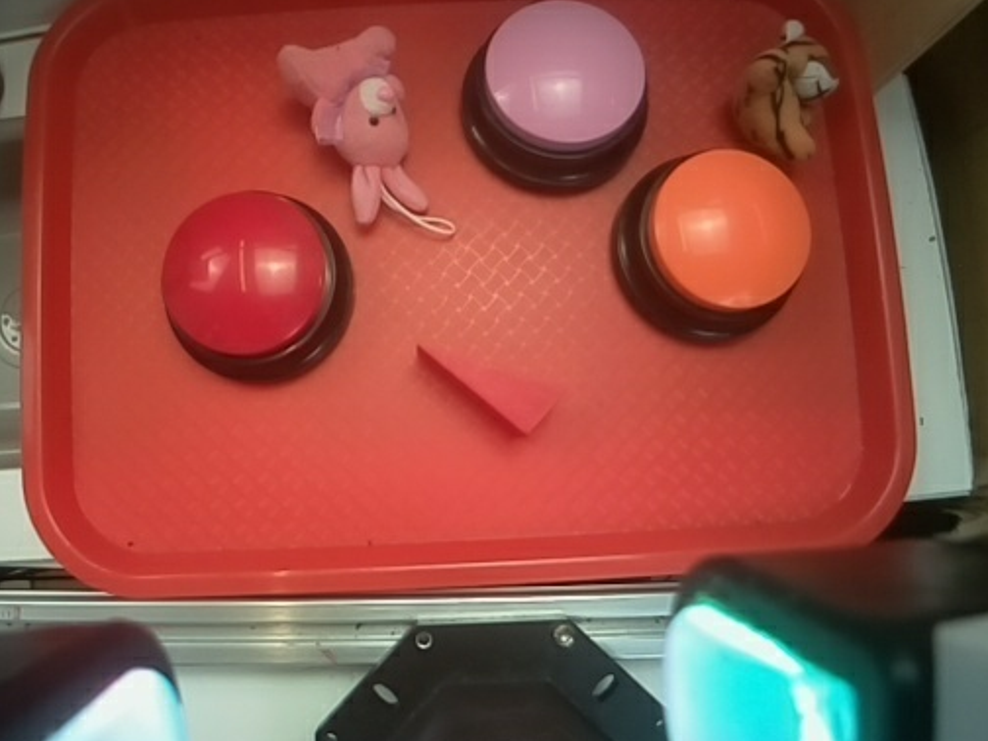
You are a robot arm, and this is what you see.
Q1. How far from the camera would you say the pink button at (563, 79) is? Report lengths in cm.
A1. 27.6 cm

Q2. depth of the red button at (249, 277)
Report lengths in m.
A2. 0.271 m

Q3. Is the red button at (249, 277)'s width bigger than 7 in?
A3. No

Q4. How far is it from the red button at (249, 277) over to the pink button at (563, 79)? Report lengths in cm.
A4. 16.1 cm

